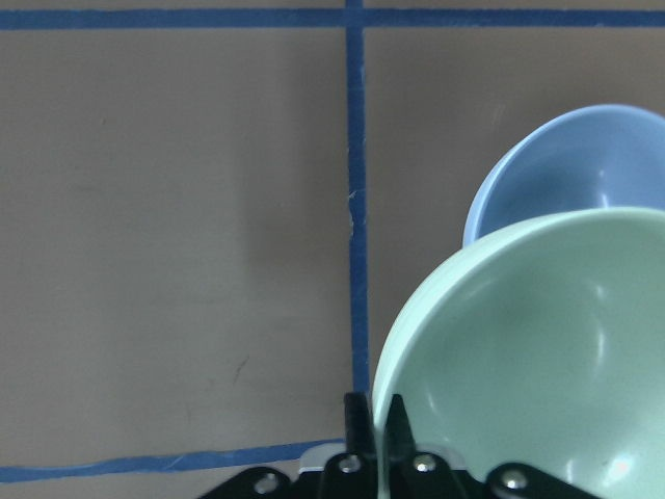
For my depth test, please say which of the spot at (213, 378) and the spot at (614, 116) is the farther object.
The spot at (213, 378)

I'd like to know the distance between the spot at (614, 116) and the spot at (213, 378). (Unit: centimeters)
Around 24.8 cm

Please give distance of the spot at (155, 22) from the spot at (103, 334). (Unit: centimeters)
Around 16.9 cm

